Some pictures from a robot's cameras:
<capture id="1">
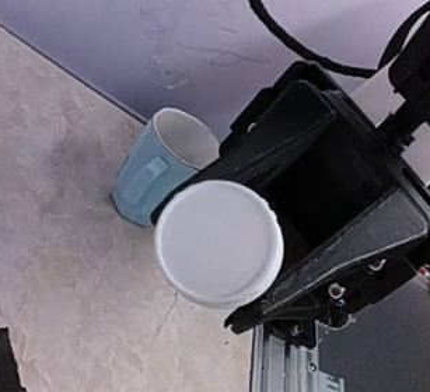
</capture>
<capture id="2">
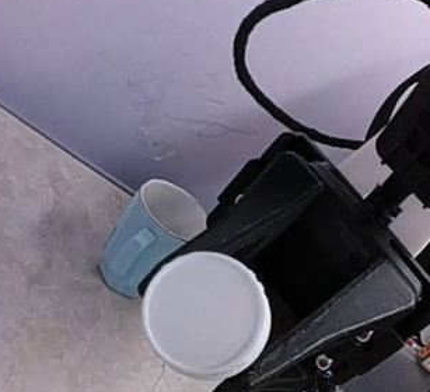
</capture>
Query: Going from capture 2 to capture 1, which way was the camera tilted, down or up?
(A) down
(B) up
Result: A
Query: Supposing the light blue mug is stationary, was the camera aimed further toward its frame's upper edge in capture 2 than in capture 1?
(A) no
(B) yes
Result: B
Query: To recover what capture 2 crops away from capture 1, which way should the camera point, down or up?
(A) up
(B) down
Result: B
